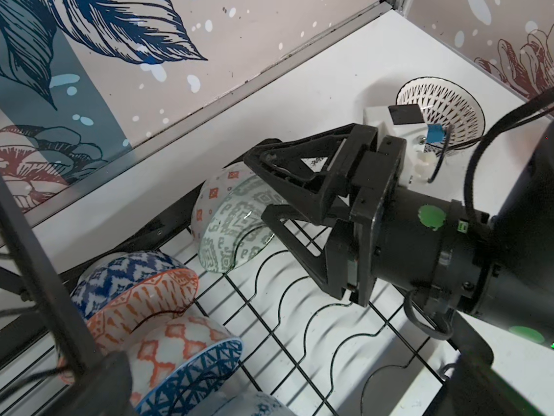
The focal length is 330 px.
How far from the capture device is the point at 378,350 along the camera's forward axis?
344mm

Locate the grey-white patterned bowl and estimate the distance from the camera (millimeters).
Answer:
(225, 231), 322 millimeters

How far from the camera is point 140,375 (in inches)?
8.83

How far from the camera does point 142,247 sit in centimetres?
31.7

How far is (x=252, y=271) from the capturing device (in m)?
0.362

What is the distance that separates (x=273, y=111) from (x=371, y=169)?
31.6cm

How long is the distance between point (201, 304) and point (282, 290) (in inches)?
3.30

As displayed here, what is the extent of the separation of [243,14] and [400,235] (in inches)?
15.18

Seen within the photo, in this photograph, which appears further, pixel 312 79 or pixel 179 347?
pixel 312 79

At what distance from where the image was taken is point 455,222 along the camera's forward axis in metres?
0.181

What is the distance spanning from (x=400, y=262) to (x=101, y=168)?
0.404 meters

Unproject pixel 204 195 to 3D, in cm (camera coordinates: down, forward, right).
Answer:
(-1.2, 30.5, -6.6)

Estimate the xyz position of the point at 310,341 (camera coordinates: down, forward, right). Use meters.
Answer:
(0.123, 0.345, 0.034)

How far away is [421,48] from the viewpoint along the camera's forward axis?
0.545 metres

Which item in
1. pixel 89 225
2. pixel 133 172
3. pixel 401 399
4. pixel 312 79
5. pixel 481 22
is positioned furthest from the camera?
pixel 481 22

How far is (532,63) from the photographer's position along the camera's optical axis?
20.73 inches

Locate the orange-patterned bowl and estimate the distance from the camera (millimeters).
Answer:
(145, 297), 259 millimeters

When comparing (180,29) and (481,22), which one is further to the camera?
(481,22)

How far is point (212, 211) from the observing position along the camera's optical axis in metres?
0.297
